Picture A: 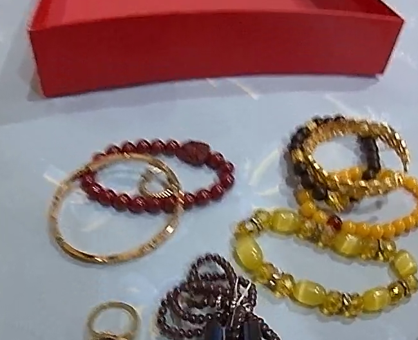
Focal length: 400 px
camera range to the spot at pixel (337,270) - 16.6 cm
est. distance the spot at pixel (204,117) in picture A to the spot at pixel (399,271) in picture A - 13.3 cm
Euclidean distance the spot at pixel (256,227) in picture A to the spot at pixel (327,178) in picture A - 4.3 cm
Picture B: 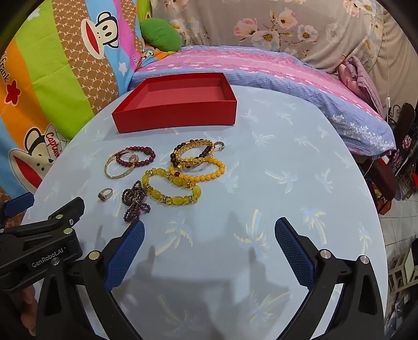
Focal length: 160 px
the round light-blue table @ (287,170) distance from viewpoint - 22.5 cm
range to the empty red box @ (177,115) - 27.4 cm
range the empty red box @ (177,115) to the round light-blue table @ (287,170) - 20.8 cm
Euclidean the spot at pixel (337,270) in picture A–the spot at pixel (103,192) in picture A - 11.3 cm
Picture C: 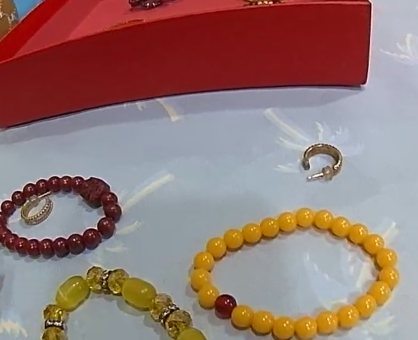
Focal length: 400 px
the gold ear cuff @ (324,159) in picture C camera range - 17.5 cm
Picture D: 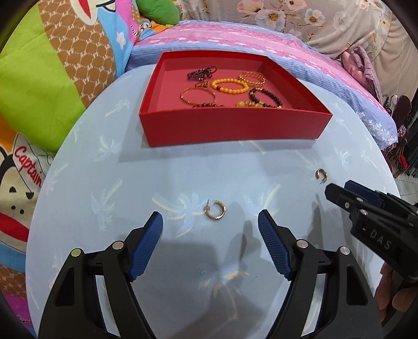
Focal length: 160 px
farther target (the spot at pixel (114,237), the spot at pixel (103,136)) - the spot at pixel (103,136)
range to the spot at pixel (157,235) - 10.2 cm
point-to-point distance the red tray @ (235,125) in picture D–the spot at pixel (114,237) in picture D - 16.3 cm
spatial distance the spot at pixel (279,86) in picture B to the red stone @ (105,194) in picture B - 57.6 cm
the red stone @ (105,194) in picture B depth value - 20.0 cm
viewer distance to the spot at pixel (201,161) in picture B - 21.2 cm
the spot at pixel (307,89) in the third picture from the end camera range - 44.0 cm
